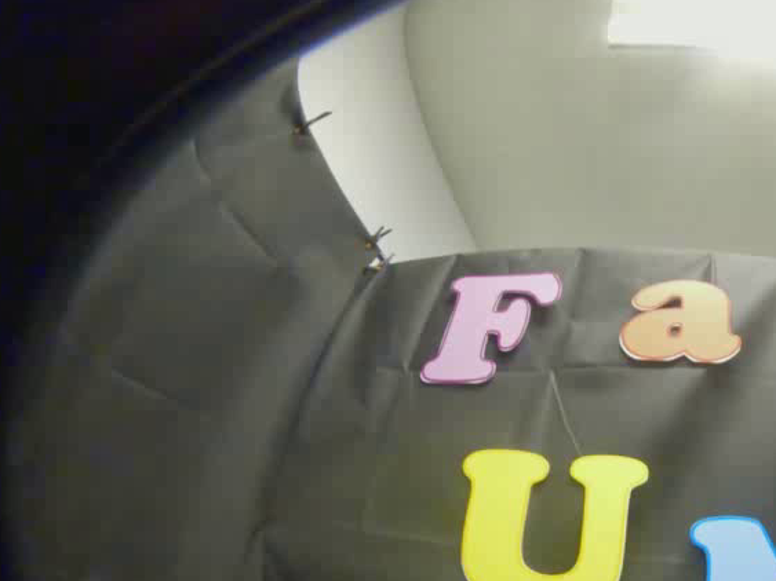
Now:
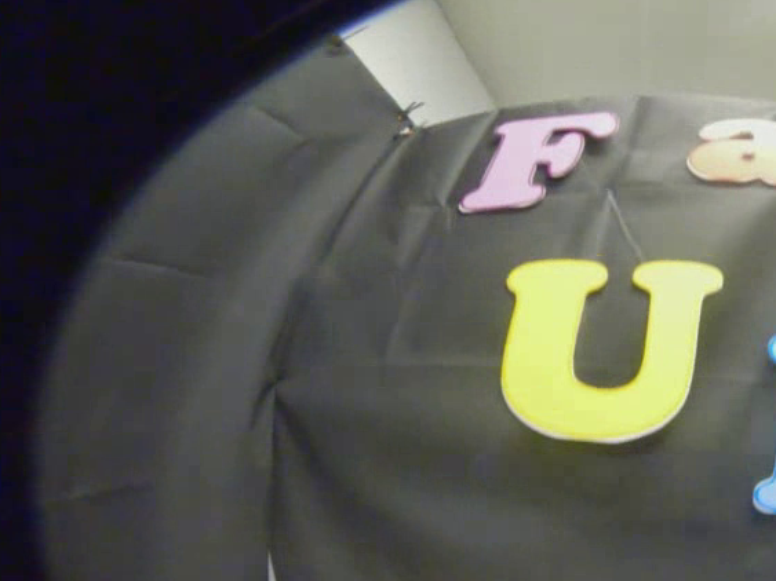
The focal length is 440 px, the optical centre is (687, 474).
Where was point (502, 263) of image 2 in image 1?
[459, 445]
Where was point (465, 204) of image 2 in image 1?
[425, 373]
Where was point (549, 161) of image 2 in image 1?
[499, 331]
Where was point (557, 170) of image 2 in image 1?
[506, 342]
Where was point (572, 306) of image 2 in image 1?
[519, 496]
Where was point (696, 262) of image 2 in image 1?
[625, 455]
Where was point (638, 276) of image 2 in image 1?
[575, 469]
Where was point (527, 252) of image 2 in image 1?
[480, 436]
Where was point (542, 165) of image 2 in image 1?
[493, 336]
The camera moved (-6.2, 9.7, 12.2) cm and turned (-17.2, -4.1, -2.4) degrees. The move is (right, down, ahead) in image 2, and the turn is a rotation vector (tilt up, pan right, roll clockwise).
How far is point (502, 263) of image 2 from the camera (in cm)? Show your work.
In image 1: (459, 445)
Lens distortion: too large to triangulate
Depth ~ 64.5 cm
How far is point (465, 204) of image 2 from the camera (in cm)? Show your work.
In image 1: (425, 373)
Lens distortion: too large to triangulate
Depth ~ 64.5 cm
